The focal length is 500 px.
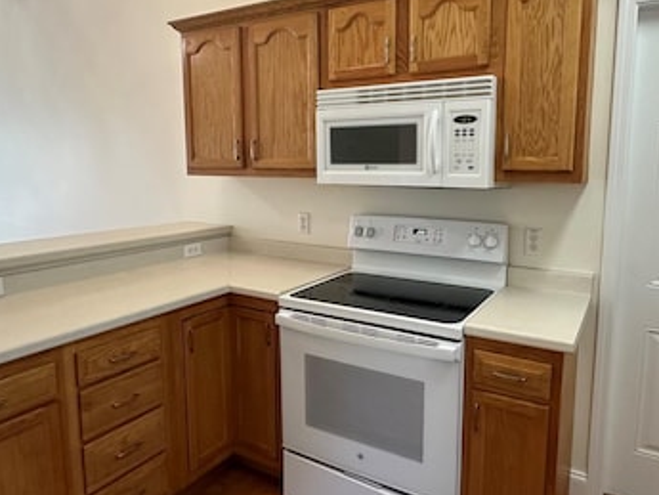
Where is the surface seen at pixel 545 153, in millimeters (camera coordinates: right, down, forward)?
(773, -336, 1706)

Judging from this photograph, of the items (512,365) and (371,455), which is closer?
(512,365)

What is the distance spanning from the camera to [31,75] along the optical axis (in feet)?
12.9

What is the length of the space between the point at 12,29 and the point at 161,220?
2118mm

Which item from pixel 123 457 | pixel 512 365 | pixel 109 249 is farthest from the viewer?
pixel 109 249

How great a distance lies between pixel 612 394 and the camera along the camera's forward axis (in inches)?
81.1

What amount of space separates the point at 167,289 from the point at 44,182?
2.55 metres

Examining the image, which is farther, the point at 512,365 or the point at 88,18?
the point at 88,18

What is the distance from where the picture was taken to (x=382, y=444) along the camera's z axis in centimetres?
190

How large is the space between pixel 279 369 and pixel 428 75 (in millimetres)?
1360

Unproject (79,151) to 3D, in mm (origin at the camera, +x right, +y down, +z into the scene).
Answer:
(-1825, -713, 3740)

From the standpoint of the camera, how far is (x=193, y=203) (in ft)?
10.5

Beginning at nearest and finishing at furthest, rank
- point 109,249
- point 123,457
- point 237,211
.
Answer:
point 123,457 → point 109,249 → point 237,211

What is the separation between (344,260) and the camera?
8.60ft

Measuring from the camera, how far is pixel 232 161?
252 centimetres

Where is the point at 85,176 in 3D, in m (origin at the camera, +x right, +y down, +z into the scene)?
(-1.79, -0.53, 3.75)

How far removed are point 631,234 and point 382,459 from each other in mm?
1326

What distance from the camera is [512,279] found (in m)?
2.13

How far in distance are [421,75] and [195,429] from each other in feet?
5.68

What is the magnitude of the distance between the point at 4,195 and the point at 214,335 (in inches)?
126

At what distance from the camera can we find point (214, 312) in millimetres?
2215

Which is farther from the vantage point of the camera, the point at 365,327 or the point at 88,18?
the point at 88,18

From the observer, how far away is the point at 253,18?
2.29 meters
